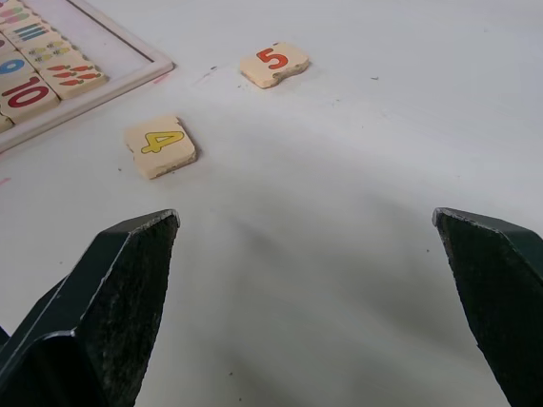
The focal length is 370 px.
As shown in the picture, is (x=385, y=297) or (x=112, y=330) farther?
(x=385, y=297)

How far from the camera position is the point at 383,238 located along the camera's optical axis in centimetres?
14.1

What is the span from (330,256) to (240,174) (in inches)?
2.19

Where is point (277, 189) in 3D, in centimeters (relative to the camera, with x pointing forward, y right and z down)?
(15.9, 0.3, -0.6)

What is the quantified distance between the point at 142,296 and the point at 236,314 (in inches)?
2.12

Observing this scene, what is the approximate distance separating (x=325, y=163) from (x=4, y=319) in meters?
0.138

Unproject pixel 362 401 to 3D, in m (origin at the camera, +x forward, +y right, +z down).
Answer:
(0.107, 0.026, 0.057)

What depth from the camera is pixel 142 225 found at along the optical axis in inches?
3.16

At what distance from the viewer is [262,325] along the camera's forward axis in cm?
12.3

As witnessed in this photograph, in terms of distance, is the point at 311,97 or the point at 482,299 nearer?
the point at 482,299

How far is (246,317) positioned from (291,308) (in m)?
0.016

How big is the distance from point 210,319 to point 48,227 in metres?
0.083

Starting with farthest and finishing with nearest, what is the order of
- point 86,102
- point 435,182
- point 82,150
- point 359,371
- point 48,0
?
point 48,0
point 86,102
point 82,150
point 435,182
point 359,371

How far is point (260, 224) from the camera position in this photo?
0.149 metres

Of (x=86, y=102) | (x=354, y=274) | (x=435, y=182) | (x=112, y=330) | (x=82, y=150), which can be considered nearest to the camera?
(x=112, y=330)

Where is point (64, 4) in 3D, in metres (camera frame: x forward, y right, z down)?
(0.281, -0.161, -0.155)

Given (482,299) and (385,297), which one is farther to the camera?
(385,297)

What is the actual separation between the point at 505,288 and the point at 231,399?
8.0 cm

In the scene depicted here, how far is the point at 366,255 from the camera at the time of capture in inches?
5.41

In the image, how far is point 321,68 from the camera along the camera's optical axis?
8.45 inches

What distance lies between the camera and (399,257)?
136 millimetres

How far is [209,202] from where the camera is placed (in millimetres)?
157

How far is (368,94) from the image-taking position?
0.197m
